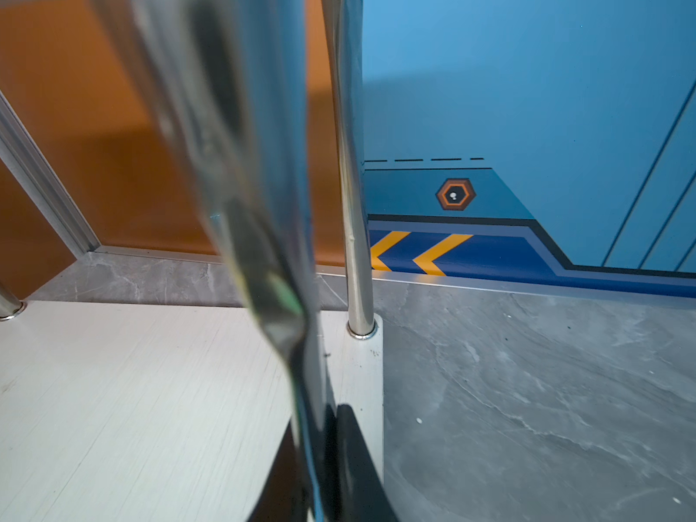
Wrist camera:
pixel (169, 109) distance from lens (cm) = 5
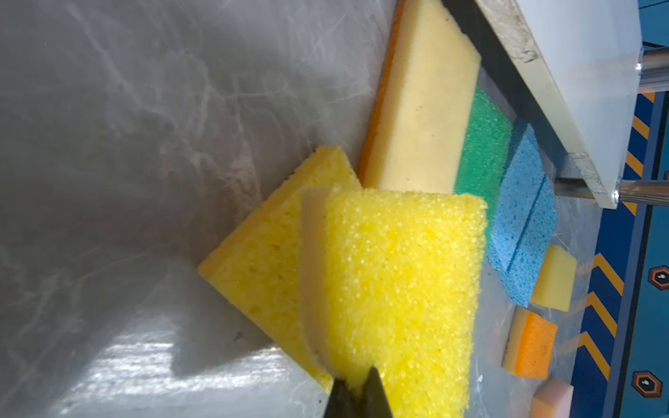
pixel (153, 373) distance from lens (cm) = 13
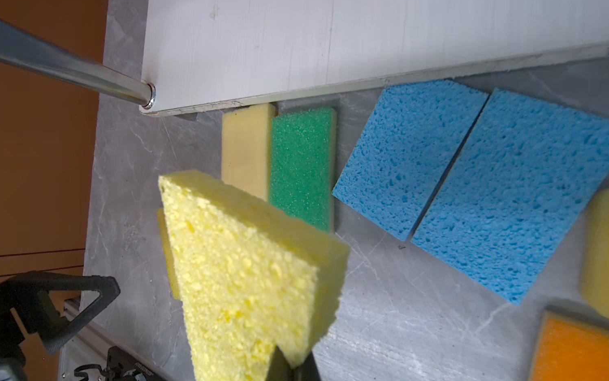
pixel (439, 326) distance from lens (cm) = 22
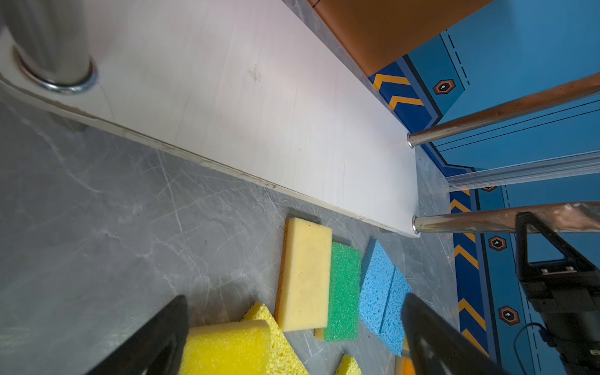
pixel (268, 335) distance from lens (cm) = 19
